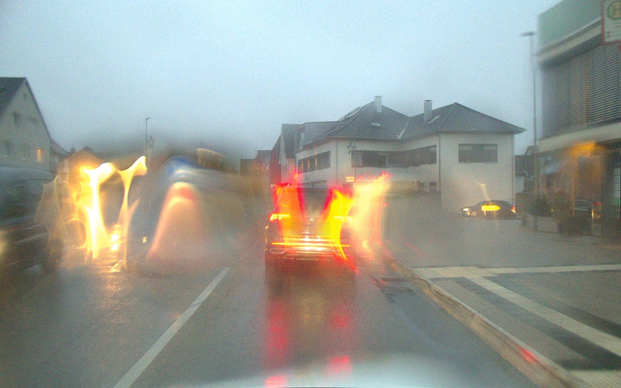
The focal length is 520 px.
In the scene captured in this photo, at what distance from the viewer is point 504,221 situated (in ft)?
125

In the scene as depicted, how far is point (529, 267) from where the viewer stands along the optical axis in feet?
31.3

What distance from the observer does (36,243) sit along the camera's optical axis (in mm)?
8169

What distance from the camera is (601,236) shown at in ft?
55.1

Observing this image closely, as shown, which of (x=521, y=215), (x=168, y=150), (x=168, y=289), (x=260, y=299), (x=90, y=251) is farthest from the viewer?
(x=521, y=215)

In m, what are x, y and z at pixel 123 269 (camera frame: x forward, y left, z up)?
(10.20, 3.76, -1.46)

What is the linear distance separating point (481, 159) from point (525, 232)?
31.9 metres

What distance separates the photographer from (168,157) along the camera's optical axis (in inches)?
418

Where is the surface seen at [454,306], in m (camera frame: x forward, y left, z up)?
(7.09, -1.88, -1.50)

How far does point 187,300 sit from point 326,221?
10.3 ft

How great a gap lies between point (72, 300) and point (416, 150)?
49538mm

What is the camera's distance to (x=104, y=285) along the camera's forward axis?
27.4 feet

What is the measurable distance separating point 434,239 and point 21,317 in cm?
1226

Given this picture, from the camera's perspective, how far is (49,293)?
7577mm

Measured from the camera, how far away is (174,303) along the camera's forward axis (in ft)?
23.8

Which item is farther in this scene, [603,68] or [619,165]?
[619,165]

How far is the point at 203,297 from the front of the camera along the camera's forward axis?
7.55 metres

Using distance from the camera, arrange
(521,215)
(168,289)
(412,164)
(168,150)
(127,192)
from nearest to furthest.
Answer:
1. (168,289)
2. (168,150)
3. (521,215)
4. (127,192)
5. (412,164)

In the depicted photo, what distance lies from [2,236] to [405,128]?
54.5 meters

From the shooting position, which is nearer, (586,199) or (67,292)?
(67,292)

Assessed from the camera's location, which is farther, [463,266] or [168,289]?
[463,266]

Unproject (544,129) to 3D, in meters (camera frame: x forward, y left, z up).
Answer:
(19.49, -8.54, 2.18)

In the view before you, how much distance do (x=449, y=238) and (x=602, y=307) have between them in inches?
407
